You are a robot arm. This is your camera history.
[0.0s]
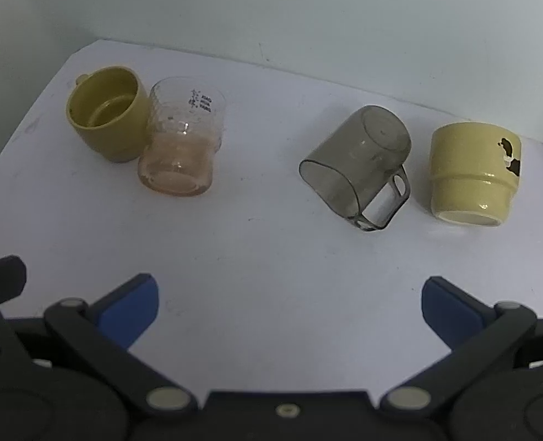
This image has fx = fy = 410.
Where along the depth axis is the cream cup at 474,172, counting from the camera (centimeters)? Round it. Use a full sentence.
From where the picture was taken, the cream cup at 474,172 is about 30 centimetres away.
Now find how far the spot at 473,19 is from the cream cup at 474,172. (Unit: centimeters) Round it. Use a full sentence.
The estimated distance from the spot at 473,19 to the cream cup at 474,172 is 14 centimetres.
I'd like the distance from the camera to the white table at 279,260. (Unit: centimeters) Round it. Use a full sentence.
The white table at 279,260 appears at a camera distance of 37 centimetres.
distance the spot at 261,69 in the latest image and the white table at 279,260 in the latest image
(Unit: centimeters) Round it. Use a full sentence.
The straight-line distance between the spot at 261,69 in the latest image and the white table at 279,260 in the latest image is 23 centimetres.
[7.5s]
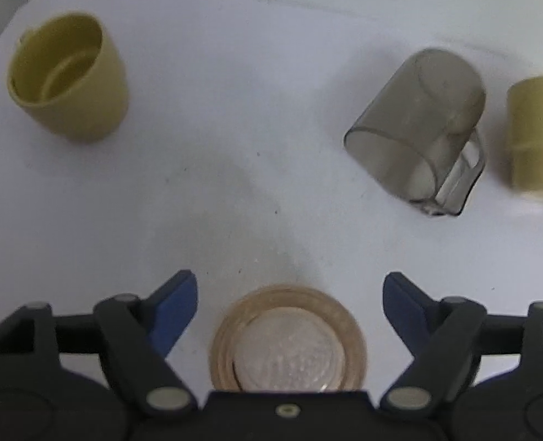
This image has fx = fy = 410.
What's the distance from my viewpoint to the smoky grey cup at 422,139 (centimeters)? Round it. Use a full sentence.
The camera depth at the smoky grey cup at 422,139 is 22 centimetres.
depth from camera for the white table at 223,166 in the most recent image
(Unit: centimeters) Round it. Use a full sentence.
Relative to the camera, the white table at 223,166 in the most recent image sits at a depth of 29 centimetres.
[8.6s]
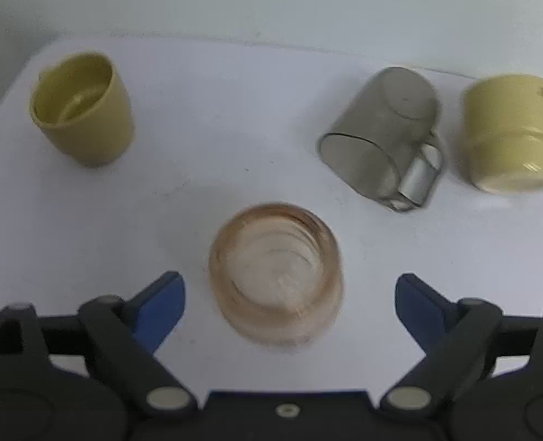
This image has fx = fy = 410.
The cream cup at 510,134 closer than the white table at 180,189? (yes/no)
Yes
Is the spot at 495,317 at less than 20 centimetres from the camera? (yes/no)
Yes
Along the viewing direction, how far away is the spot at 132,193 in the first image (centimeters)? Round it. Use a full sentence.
Relative to the camera, the spot at 132,193 in the first image sits at a depth of 41 centimetres.
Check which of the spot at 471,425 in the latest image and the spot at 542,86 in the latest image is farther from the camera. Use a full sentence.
Of the two, the spot at 471,425 in the latest image and the spot at 542,86 in the latest image, the farther is the spot at 542,86 in the latest image.
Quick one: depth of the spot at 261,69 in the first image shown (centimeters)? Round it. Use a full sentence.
Relative to the camera, the spot at 261,69 in the first image shown sits at a depth of 46 centimetres.
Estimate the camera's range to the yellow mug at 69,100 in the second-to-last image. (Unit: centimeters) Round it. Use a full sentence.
The distance from the camera to the yellow mug at 69,100 in the second-to-last image is 23 centimetres.
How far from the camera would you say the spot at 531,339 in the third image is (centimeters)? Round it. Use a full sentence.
From the lens, the spot at 531,339 in the third image is about 8 centimetres away.
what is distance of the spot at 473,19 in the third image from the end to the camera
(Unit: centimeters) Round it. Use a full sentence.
The z-distance from the camera to the spot at 473,19 in the third image from the end is 29 centimetres.
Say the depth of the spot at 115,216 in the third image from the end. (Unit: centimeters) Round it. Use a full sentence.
The distance from the camera to the spot at 115,216 in the third image from the end comes out to 40 centimetres.
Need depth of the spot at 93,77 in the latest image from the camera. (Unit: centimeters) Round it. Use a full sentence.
In camera coordinates, the spot at 93,77 in the latest image has a depth of 33 centimetres.
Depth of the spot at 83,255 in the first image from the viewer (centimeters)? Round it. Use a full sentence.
The distance from the camera to the spot at 83,255 in the first image comes out to 38 centimetres.
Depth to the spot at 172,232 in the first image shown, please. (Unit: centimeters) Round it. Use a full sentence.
Along the camera's viewing axis, the spot at 172,232 in the first image shown is 39 centimetres out.
